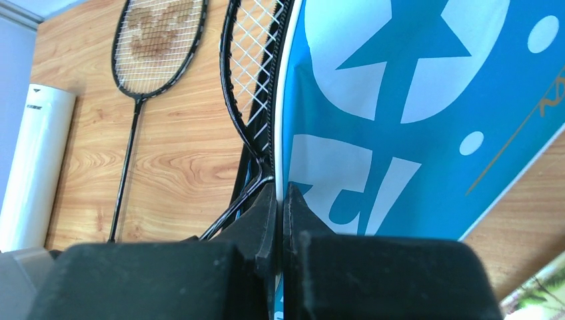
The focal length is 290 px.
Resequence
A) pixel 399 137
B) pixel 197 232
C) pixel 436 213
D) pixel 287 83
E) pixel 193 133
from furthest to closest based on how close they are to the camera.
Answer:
pixel 193 133 > pixel 197 232 > pixel 436 213 > pixel 399 137 > pixel 287 83

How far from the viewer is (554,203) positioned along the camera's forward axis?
20.4cm

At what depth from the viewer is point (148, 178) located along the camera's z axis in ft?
1.345

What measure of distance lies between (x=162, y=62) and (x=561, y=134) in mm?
453

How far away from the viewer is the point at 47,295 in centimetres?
3.1

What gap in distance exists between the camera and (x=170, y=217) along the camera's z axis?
379 millimetres

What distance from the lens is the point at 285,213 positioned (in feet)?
0.335

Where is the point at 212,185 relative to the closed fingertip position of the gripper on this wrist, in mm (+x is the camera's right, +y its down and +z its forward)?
(-76, 15, 203)

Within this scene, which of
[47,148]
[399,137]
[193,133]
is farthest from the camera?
[47,148]

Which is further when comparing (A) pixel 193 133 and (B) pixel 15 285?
(A) pixel 193 133

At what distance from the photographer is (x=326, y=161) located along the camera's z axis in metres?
0.148

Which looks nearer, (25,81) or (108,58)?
(108,58)

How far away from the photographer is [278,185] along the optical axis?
0.111 meters

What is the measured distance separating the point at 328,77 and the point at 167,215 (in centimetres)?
32.8

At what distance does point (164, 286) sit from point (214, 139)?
0.339 m

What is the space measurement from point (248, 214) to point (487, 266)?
216 millimetres

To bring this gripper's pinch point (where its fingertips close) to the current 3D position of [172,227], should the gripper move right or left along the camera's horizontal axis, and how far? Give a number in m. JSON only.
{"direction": "left", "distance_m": 0.134}

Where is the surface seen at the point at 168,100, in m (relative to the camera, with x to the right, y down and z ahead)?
(-0.160, -0.084, 0.412)

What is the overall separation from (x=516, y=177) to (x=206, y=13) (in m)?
0.400

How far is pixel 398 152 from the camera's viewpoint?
161 millimetres

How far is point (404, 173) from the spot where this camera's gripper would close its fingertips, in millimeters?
84

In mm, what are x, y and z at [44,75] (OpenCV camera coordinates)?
(-502, -178, 605)

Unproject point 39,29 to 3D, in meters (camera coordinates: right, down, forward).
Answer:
(-0.549, -0.296, 0.648)

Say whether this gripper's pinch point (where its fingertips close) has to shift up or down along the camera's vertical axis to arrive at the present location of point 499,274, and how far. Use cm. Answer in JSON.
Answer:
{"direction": "down", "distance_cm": 6.9}

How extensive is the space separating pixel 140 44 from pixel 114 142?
162 mm

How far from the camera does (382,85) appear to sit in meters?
0.137
